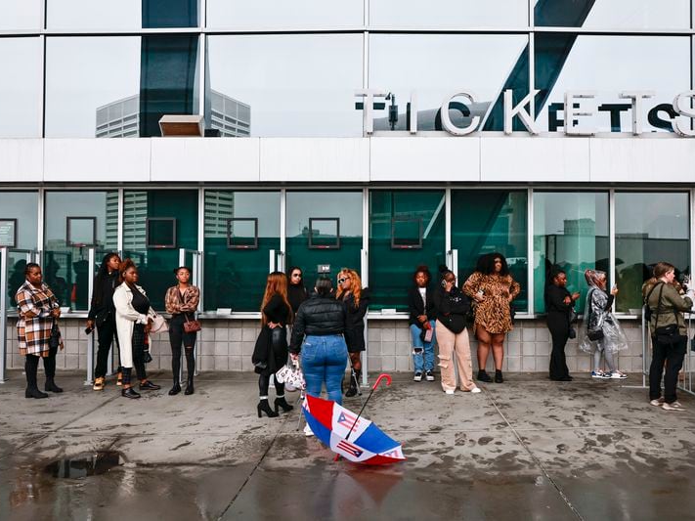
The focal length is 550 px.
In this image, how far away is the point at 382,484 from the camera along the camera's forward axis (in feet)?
14.1

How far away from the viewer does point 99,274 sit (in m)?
7.65

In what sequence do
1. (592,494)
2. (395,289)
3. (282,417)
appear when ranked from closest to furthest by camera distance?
1. (592,494)
2. (282,417)
3. (395,289)

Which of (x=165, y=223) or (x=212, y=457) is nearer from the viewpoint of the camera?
(x=212, y=457)

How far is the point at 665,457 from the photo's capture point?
4.81 metres

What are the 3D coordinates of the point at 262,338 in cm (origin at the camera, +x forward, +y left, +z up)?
(618, 96, -88)

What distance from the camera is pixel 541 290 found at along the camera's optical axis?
8932 millimetres

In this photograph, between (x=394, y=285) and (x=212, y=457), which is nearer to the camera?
(x=212, y=457)

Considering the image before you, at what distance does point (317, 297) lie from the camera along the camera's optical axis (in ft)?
18.5

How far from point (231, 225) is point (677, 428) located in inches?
274

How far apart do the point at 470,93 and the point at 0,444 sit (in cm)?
769

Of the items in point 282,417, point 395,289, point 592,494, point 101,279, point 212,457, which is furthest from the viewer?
point 395,289

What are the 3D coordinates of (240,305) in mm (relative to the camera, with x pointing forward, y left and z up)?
(9179, 1782, -754)

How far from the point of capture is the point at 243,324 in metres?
9.04

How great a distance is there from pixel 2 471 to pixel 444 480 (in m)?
3.69

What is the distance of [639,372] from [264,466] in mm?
6686

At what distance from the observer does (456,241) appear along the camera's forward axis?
909 cm

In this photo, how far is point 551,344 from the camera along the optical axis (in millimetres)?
8703

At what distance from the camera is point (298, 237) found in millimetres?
9210

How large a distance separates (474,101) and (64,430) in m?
7.26

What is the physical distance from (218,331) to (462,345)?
13.4 ft

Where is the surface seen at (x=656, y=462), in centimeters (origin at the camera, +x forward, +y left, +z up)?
(470, -270, -177)

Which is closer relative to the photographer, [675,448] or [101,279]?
[675,448]
